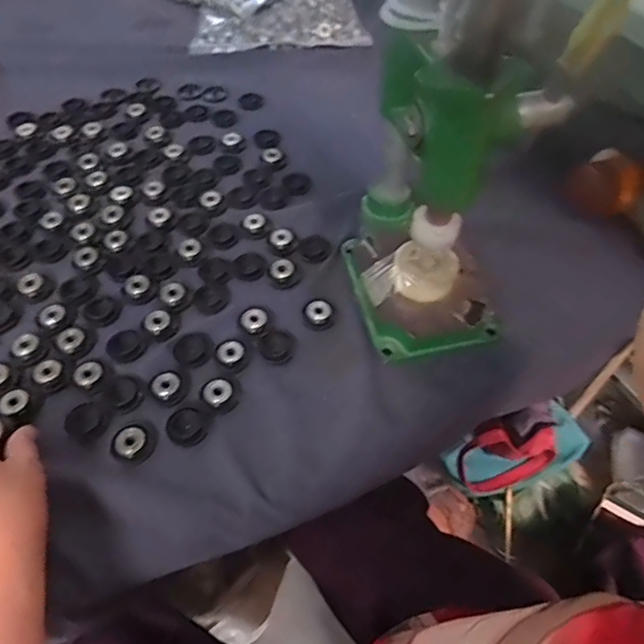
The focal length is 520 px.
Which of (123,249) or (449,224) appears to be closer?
(449,224)

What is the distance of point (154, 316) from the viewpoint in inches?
18.76

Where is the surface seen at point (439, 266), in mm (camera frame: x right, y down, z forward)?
(103, -48, 458)

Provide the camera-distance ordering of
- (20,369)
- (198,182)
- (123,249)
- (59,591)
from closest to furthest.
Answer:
1. (59,591)
2. (20,369)
3. (123,249)
4. (198,182)

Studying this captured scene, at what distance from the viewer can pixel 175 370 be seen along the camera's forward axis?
1.480 feet

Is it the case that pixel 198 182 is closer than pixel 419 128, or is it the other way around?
pixel 419 128

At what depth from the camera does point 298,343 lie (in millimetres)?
476

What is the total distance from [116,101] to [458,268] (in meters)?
0.518

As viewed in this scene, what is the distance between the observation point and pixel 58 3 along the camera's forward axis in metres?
0.880

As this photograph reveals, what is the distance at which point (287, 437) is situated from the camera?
42.3 cm

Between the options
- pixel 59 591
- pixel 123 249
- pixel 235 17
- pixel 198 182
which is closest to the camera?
pixel 59 591

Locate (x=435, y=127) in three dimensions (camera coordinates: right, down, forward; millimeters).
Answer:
(75, -129, 347)

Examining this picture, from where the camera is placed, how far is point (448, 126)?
1.115ft

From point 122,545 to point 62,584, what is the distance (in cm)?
4.3

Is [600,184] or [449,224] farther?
[600,184]

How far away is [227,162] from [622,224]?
17.09 inches

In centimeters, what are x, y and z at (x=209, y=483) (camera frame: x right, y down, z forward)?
(-8.6, 12.3, 40.0)

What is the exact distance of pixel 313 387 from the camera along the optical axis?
45.1 cm

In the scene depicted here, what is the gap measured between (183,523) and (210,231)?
0.290 meters

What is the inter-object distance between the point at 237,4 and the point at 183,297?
0.503 m

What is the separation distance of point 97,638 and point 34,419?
0.567ft

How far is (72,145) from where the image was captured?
2.046 ft

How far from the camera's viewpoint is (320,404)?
1.445 feet
